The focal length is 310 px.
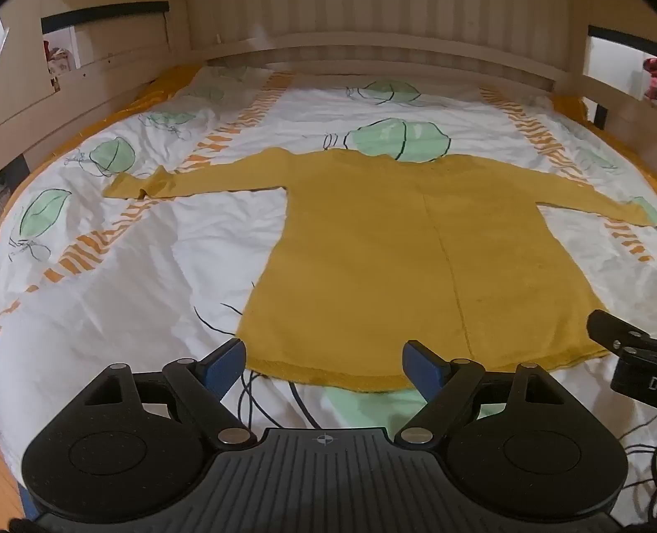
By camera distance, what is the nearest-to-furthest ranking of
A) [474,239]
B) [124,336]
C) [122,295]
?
[124,336]
[122,295]
[474,239]

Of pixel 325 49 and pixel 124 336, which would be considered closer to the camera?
pixel 124 336

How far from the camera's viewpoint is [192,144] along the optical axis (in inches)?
26.31

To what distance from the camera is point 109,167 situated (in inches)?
20.09

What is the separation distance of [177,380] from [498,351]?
0.843ft

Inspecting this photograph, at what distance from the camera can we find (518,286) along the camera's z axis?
0.959 ft

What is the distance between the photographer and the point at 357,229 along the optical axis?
0.385 meters

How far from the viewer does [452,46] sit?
103.2 cm

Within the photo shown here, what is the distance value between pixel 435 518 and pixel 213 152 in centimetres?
70.8

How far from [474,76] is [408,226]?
3.971ft

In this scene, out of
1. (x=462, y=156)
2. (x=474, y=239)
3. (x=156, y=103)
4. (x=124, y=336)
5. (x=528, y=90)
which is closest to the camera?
(x=124, y=336)

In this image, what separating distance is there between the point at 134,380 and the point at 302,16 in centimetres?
150.2

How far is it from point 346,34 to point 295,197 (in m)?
1.111

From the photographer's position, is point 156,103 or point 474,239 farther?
point 156,103

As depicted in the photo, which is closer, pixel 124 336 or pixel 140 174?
pixel 124 336

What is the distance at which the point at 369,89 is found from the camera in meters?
0.998

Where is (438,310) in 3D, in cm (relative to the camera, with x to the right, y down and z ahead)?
(10.6, 4.2, 28.2)

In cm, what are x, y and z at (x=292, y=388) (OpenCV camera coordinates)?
(-2.8, 9.6, 23.1)

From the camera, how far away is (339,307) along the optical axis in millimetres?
291

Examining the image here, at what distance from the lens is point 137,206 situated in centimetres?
45.2

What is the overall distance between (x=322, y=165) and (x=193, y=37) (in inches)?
49.87

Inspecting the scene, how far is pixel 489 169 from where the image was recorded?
0.508m

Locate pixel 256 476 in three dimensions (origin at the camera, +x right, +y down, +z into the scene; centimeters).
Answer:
(-1.4, 4.0, 4.8)
